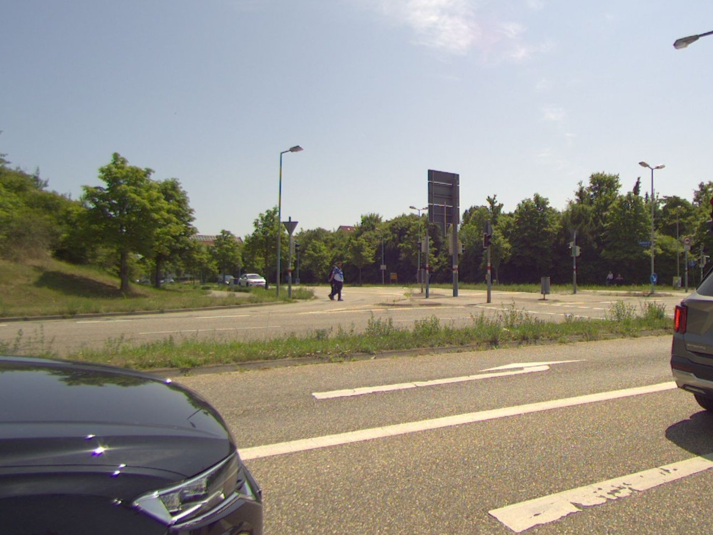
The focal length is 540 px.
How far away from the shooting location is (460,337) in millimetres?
9855

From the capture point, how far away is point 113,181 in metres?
29.9

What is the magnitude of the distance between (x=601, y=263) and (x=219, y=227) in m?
40.2

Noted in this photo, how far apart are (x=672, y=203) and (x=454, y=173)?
4115 centimetres

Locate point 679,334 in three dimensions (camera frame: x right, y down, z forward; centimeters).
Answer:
(302, 60, 476)

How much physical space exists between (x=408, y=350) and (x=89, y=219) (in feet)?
83.4

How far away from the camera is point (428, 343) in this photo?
370 inches

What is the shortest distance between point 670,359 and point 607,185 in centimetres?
6687

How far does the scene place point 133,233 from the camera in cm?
2987

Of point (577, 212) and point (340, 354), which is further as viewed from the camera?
point (577, 212)

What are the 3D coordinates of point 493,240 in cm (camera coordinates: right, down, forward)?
(1490, -281, 5727)

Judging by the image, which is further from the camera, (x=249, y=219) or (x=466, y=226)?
(x=466, y=226)

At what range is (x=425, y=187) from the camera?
29.1 meters

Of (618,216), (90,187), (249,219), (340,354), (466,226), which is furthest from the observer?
(466,226)

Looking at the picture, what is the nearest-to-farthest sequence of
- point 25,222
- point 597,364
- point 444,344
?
point 597,364 → point 444,344 → point 25,222

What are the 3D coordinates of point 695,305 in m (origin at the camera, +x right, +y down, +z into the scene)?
(3.20, 0.35, 4.78)

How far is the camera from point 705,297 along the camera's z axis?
4589 mm

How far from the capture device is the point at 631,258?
54797 millimetres

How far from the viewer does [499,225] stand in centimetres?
6508

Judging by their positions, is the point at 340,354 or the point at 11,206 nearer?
the point at 340,354

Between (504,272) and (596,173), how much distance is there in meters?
16.4

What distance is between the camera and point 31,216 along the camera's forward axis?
31.9 m

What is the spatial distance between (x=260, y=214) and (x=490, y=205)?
3695 cm
